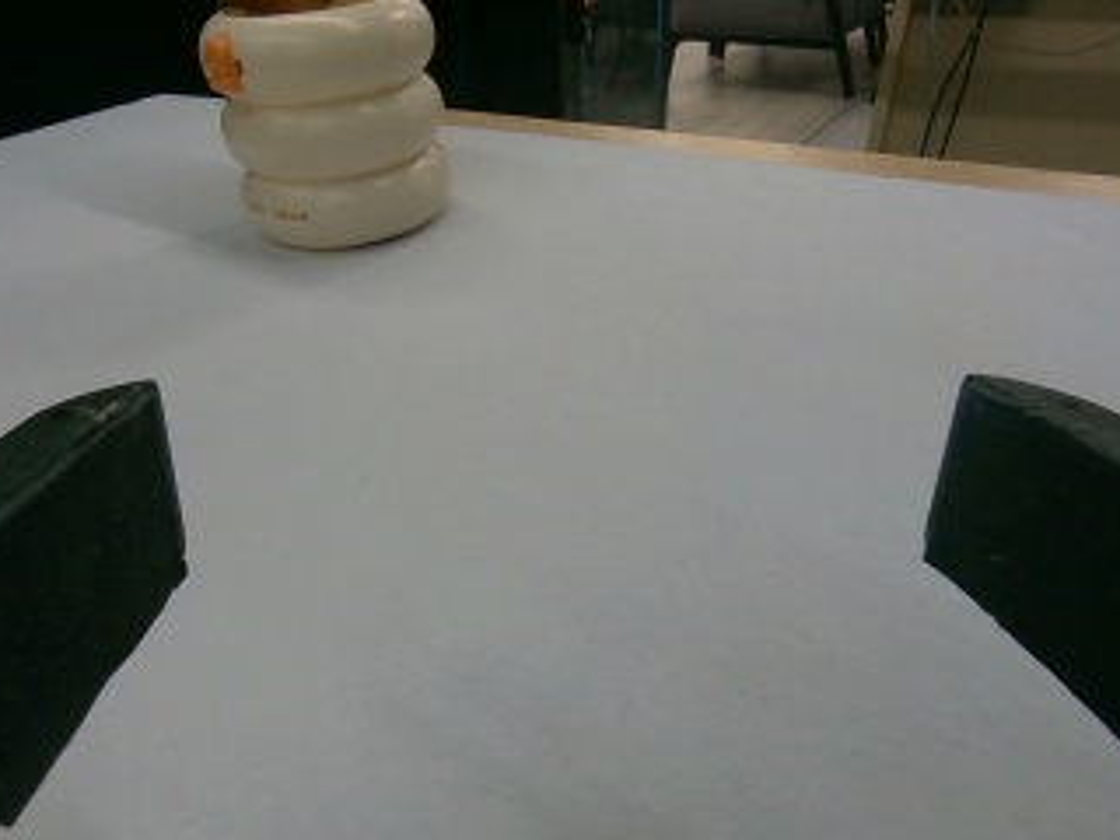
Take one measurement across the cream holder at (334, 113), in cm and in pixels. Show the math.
Real span ≈ 9.7 cm
Opposite edges: (224, 137), (439, 114)
Apparent span = sqrt((439 - 224)^2 + (137 - 114)^2) = 216 px
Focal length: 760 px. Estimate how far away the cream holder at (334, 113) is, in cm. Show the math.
Depth = focal length * real span / apparent span = 760 * 9.7 / 216 = 34.1 cm
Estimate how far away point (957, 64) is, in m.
1.280
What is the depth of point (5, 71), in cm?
80.2
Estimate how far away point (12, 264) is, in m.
0.377
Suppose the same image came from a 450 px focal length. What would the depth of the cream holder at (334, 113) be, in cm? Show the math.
Depth = focal length * real span / apparent span = 450 * 9.7 / 216 = 20.2 cm
